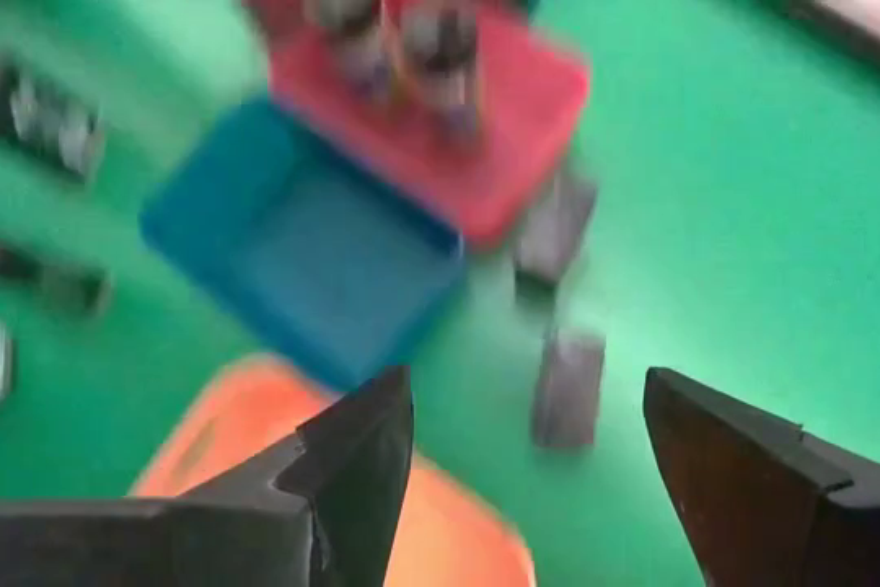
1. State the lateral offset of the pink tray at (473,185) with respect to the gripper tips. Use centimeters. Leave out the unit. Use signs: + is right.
-1.6
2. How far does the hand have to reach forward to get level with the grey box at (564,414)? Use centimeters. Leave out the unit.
13.1
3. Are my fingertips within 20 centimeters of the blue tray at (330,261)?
no
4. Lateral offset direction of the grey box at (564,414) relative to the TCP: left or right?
right
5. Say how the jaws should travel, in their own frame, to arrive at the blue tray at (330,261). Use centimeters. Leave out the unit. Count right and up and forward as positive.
[-12.0, -5.5, 26.9]
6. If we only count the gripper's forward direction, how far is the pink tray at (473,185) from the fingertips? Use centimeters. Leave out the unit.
24.2
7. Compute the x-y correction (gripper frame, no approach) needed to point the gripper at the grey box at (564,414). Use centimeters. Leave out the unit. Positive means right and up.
[3.1, -9.3]
